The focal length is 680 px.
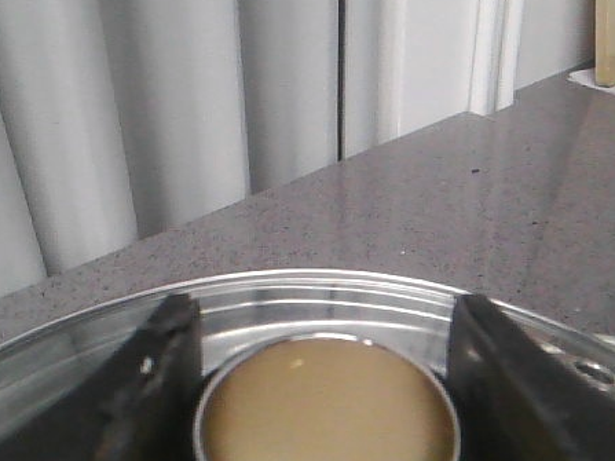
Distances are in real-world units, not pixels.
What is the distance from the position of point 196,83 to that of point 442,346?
0.396 meters

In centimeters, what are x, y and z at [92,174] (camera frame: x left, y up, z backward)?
(15.7, 4.2, -49.9)

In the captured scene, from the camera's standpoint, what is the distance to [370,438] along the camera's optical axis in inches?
2.77

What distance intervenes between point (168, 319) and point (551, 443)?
54 mm

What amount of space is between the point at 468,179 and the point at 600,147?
15.8cm

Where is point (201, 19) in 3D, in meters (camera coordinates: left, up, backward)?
(0.082, 0.162, -0.516)

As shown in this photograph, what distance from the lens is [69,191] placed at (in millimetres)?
497

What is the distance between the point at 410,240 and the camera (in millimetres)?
521

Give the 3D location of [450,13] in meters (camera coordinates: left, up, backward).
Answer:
(-0.144, 0.219, -0.668)

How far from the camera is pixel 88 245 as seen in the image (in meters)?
0.523

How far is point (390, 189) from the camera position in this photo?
1.941 ft

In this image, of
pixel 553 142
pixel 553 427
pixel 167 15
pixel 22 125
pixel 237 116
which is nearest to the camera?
pixel 553 427

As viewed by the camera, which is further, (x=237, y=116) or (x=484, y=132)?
(x=484, y=132)

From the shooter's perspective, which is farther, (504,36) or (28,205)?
(504,36)

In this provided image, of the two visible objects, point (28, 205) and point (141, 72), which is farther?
point (141, 72)

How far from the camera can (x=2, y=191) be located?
456 mm

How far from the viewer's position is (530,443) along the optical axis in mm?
75

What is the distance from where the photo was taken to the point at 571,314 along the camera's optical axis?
1.445 ft

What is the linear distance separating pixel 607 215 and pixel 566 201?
0.115ft

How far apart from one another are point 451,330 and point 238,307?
12.1 centimetres

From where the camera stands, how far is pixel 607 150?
65.7cm

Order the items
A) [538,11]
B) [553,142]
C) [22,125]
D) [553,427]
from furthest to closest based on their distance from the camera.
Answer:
[538,11] → [553,142] → [22,125] → [553,427]

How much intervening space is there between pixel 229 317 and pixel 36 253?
0.326 m
